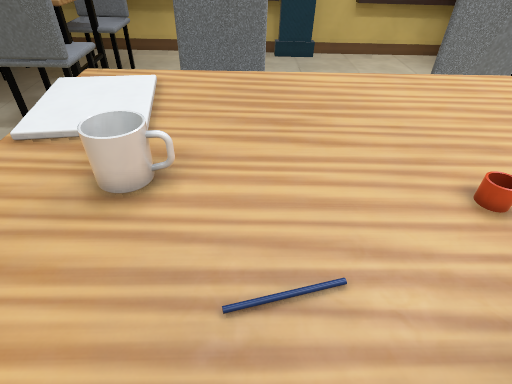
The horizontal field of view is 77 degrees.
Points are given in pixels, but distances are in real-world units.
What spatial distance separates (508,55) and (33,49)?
2.652m

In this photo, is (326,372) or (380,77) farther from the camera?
(380,77)

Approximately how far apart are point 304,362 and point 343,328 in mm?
55

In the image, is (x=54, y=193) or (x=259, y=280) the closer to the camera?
(x=259, y=280)

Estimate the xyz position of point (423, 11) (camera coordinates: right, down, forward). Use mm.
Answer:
(1873, -2018, 3618)

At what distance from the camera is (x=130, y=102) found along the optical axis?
2.303 ft

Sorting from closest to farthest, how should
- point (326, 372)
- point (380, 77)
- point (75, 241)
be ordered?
point (326, 372) < point (75, 241) < point (380, 77)

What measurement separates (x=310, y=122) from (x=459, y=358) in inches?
19.59

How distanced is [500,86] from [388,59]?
10.457 ft

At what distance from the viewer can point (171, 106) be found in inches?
28.94

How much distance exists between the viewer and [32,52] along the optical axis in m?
1.870

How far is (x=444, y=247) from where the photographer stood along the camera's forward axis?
0.414 metres

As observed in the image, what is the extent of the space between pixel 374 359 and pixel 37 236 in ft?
1.358

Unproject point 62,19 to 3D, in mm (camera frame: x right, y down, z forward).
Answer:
(-1258, -1121, 2104)

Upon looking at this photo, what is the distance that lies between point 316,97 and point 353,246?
19.49 inches

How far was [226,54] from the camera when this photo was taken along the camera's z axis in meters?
1.701

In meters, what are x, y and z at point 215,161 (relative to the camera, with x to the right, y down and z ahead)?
(-0.070, -0.053, 0.559)

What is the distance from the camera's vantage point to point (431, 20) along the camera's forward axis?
3678 mm

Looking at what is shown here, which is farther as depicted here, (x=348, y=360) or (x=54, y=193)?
(x=54, y=193)

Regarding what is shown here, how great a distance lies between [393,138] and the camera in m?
0.644

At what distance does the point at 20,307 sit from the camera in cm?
33.2

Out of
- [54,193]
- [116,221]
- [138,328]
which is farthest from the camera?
[54,193]

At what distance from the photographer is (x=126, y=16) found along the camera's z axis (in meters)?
2.936
